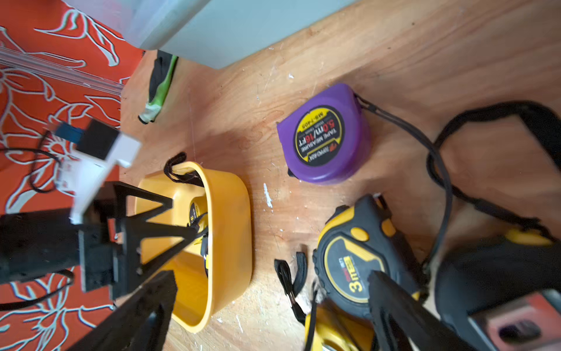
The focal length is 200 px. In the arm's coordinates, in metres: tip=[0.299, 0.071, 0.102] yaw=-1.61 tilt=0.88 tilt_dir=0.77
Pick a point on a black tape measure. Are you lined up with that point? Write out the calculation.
Black tape measure: at (361, 245)
Where the gripper would land if lowered vertically: (328, 255)
Gap right in the picture ≈ 0.022 m
Gap up in the picture ≈ 0.010 m
Picture right, in the arm's axes = (cos(yaw), sin(yaw)) = (cos(-1.61), sin(-1.61)) = (-0.039, -0.999)
Picture up, in the arm's axes = (-sin(yaw), cos(yaw)) = (0.999, -0.039)
Move = gap right × picture right + gap up × picture up = 0.022 × (-0.039, -0.999) + 0.010 × (0.999, -0.039) = (0.009, -0.022) m
New position = tip + move = (0.299, 0.071) + (0.009, -0.022) = (0.308, 0.049) m
Distance to move = √(0.009² + (-0.022)²) = 0.024 m
Lined up (within 0.02 m)? 0.024 ≥ 0.02, so no
